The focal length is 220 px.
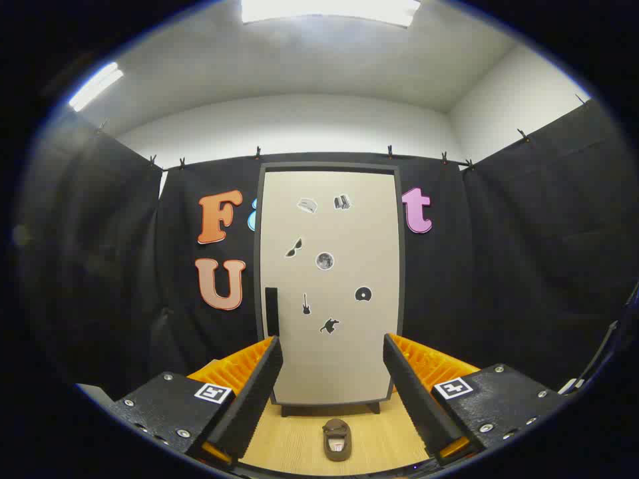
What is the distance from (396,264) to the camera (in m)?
0.508

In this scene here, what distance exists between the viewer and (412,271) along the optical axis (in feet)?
3.395

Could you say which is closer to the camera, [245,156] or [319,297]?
[319,297]

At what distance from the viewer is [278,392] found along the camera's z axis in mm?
470

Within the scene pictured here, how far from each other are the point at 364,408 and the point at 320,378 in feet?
1.031

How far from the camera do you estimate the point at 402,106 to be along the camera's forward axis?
1.644 meters

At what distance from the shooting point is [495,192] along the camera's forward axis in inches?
35.30

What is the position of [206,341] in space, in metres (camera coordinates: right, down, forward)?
(-0.613, 0.614, 0.931)

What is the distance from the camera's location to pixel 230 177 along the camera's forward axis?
109.5 centimetres

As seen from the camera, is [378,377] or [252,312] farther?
[252,312]

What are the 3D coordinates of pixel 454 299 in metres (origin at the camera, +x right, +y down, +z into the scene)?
(0.737, 0.369, 0.991)

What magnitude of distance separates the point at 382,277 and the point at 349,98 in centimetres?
200.3

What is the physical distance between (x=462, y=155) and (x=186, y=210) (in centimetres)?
222.9

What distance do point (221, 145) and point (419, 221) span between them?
5.360ft

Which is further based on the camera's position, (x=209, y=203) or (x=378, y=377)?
(x=209, y=203)

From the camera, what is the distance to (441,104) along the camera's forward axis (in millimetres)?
1588

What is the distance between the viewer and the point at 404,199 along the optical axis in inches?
43.77

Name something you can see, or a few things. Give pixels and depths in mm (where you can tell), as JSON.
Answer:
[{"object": "black vertical handle", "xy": [271, 311], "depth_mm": 471}, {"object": "brown shoe", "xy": [337, 440]}, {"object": "tall shoe cabinet", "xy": [329, 285], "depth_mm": 502}]
